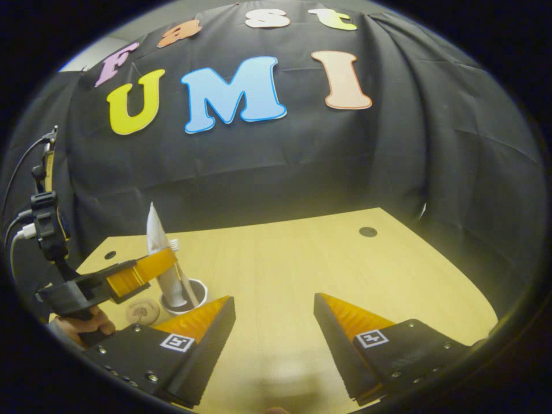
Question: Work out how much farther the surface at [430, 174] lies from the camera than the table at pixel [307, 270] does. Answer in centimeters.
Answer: approx. 15.6 cm

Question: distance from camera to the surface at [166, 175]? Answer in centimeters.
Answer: approx. 62.9 cm

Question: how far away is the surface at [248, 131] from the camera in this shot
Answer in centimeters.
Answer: approx. 58.4 cm

